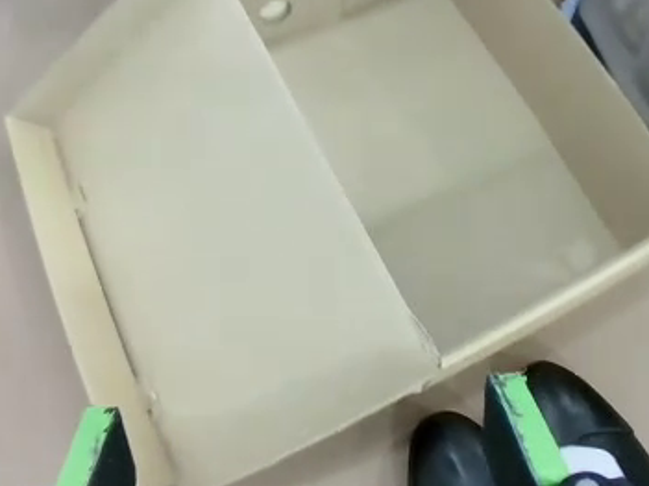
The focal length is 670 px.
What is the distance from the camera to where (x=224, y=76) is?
17.56 inches

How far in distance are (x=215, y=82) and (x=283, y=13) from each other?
0.137 m

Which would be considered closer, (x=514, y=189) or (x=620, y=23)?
(x=514, y=189)

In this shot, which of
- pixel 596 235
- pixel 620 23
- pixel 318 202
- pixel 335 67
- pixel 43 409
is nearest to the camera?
pixel 318 202

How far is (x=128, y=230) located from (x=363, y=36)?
272 millimetres

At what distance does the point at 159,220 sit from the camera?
46.8 cm

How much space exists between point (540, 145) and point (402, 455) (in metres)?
0.279

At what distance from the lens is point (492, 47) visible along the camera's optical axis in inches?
22.49

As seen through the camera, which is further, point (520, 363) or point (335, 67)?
point (335, 67)

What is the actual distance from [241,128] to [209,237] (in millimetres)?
75

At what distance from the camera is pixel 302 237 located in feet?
1.338

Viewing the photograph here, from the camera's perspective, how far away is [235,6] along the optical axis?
0.448 metres

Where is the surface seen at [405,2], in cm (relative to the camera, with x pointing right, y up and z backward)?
(7.7, 22.3, -59.9)

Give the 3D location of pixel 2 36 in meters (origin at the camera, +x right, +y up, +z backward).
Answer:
(-0.317, 0.200, -0.589)

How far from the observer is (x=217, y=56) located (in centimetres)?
45.1

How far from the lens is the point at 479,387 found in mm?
478

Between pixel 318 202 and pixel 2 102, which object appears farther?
pixel 2 102

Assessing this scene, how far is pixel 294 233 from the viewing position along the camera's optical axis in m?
0.410

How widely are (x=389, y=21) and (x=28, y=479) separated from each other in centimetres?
49.4

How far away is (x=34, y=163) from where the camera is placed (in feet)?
1.673

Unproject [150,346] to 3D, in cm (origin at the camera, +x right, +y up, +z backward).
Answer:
(-12.4, -7.6, -47.2)

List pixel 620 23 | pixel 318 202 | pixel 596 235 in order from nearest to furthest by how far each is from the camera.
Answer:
pixel 318 202
pixel 596 235
pixel 620 23

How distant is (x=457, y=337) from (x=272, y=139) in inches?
7.94
